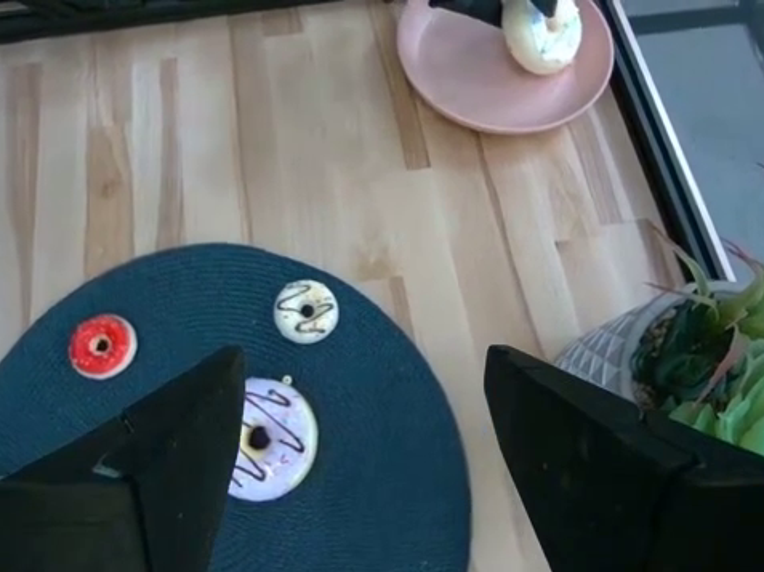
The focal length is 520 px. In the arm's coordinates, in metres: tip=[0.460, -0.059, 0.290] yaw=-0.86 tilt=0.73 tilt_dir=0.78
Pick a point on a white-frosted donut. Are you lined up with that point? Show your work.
White-frosted donut: pixel (277, 422)
Going straight down, the gripper lands at: (366, 454)
Error right in the picture: about -0.060 m
Error up in the picture: about 0.020 m
Picture right, in the arm's axes = (cos(yaw), sin(yaw)) = (cos(-0.86), sin(-0.86)) = (0.652, -0.758)
Picture up, in the arm's axes = (-sin(yaw), cos(yaw)) = (0.758, 0.652)
Move = error right * picture right + error up * picture up = -0.060 * (0.652, -0.758) + 0.020 * (0.758, 0.652) = (-0.024, 0.059) m
New position = tip + move = (0.460, -0.059) + (-0.024, 0.059) = (0.436, 0.000) m
Length of the move = sqrt((-0.024)^2 + 0.059^2) = 0.064 m
Lined up (within 0.02 m)? 0.064 >= 0.02, so no
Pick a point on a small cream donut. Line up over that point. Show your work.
Small cream donut: pixel (545, 39)
Going straight down, the gripper lands at: (366, 454)
Error right in the picture: about 0.161 m
Error up in the picture: about 0.336 m
Picture right, in the arm's axes = (cos(yaw), sin(yaw)) = (cos(-0.86), sin(-0.86)) = (0.652, -0.758)
Picture up, in the arm's axes = (-sin(yaw), cos(yaw)) = (0.758, 0.652)
Move = error right * picture right + error up * picture up = 0.161 * (0.652, -0.758) + 0.336 * (0.758, 0.652) = (0.360, 0.097) m
New position = tip + move = (0.460, -0.059) + (0.360, 0.097) = (0.820, 0.038) m
Length of the move = sqrt(0.360^2 + 0.097^2) = 0.373 m
Lined up before the move (within 0.02 m)? 0.373 >= 0.02, so no
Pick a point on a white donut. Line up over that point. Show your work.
White donut: pixel (306, 311)
Going straight down, the gripper lands at: (366, 454)
Error right in the picture: about -0.043 m
Error up in the picture: about 0.105 m
Picture right, in the arm's axes = (cos(yaw), sin(yaw)) = (cos(-0.86), sin(-0.86)) = (0.652, -0.758)
Picture up, in the arm's axes = (-sin(yaw), cos(yaw)) = (0.758, 0.652)
Move = error right * picture right + error up * picture up = -0.043 * (0.652, -0.758) + 0.105 * (0.758, 0.652) = (0.052, 0.101) m
New position = tip + move = (0.460, -0.059) + (0.052, 0.101) = (0.512, 0.042) m
Length of the move = sqrt(0.052^2 + 0.101^2) = 0.114 m
Lined up before the move (within 0.02 m)? 0.114 >= 0.02, so no
